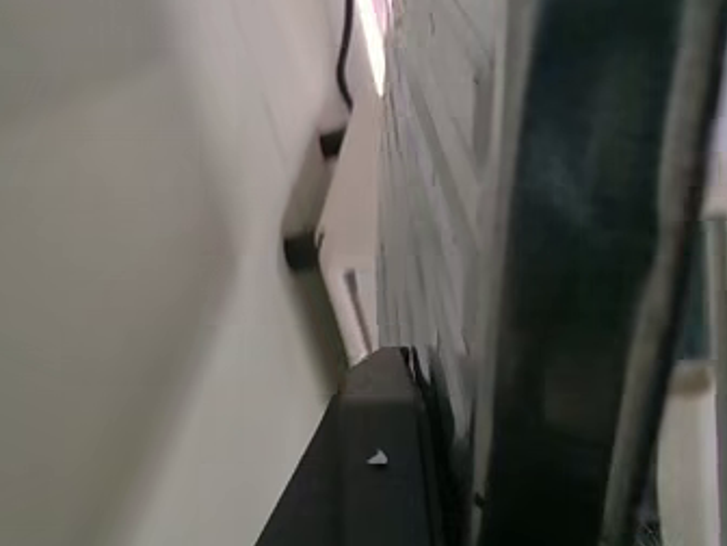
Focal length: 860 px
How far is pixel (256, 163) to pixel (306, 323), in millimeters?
83 millimeters

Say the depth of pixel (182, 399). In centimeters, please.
24 centimeters

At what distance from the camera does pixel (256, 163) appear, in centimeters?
35 centimeters

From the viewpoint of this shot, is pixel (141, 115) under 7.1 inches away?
no

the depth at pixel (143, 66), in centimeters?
25 centimeters

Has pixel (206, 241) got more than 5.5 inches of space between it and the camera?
yes

